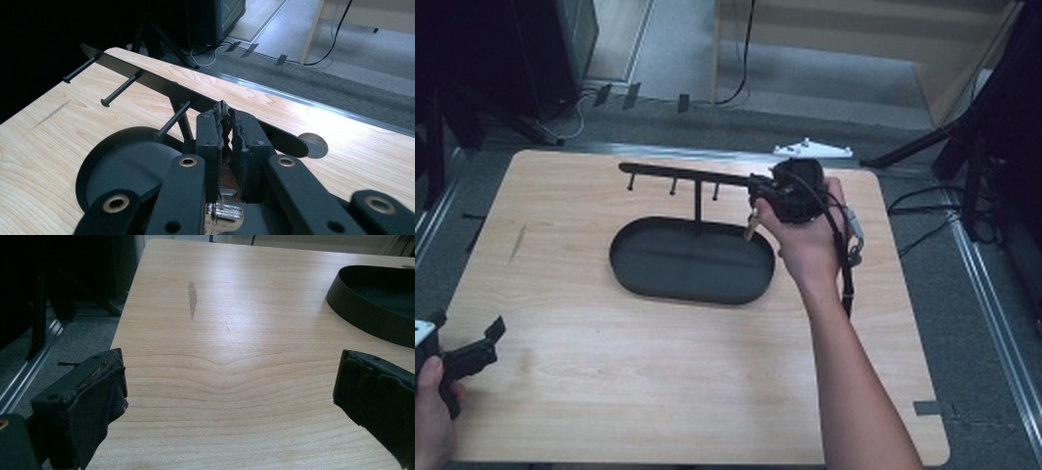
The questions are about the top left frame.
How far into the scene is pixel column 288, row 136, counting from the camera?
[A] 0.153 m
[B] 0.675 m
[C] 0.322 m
A
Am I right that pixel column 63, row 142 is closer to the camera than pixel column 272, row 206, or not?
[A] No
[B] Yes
A
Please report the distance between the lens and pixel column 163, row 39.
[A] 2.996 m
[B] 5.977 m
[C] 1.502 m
C
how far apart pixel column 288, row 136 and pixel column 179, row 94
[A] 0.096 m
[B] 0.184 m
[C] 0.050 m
A
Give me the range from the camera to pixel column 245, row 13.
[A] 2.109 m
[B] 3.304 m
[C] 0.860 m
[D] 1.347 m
A
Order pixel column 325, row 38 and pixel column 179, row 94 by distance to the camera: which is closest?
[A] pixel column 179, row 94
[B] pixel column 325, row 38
A
